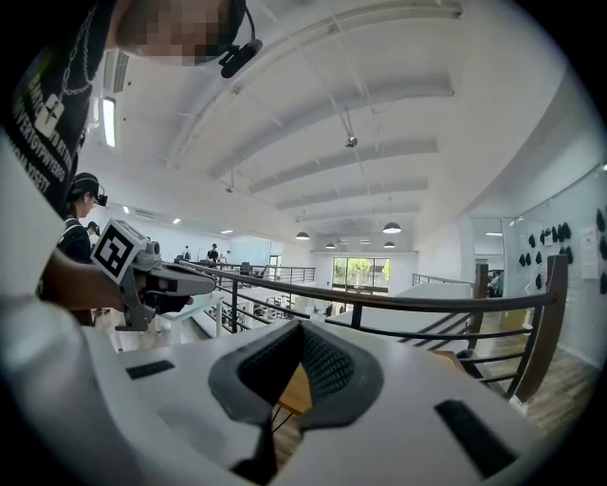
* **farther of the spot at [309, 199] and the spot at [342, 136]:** spot at [309, 199]
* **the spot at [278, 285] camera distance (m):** 1.22
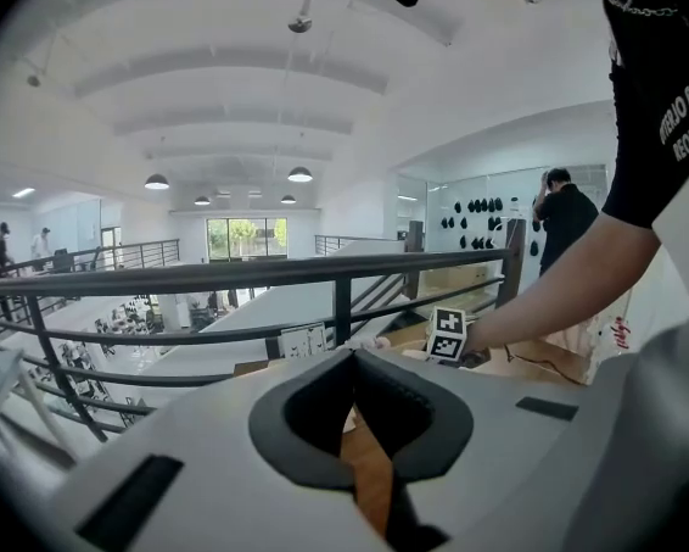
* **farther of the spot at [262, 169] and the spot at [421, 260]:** spot at [262, 169]
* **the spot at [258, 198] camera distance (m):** 5.36
